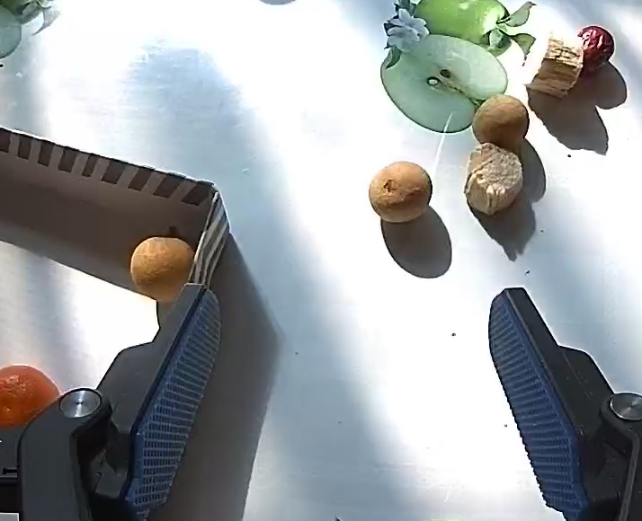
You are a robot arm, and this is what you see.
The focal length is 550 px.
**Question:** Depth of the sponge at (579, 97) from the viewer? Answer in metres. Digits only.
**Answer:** no sponge visible

